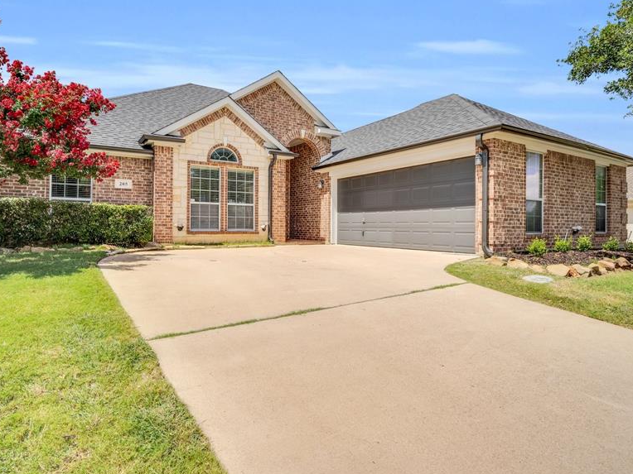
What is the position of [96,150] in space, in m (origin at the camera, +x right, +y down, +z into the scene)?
(-7.19, -2.83, 11.97)

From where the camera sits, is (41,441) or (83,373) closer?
(41,441)

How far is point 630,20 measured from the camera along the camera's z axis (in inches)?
345

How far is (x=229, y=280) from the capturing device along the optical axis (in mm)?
6827

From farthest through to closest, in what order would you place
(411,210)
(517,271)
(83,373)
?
(411,210), (517,271), (83,373)

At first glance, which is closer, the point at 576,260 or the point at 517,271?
the point at 517,271

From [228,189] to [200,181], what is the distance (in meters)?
1.06

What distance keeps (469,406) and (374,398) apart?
0.69 m

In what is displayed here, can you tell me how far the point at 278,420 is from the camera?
2658 millimetres

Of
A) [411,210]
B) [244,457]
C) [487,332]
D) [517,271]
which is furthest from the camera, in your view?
[411,210]

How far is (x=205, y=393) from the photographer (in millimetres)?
2939

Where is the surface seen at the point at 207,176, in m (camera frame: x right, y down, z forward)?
(-3.91, -2.18, 13.38)

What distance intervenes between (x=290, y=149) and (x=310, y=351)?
15.3 meters

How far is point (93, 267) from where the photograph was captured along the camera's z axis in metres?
7.27

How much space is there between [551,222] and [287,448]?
1217cm

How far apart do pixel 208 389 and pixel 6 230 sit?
34.0ft

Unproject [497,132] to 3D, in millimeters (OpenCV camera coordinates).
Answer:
(4675, -2738, 10146)

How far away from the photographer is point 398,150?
40.5ft

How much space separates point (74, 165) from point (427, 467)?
30.3 feet

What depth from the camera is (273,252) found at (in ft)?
36.7

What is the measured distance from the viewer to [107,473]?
2130mm

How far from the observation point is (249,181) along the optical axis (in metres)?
14.3
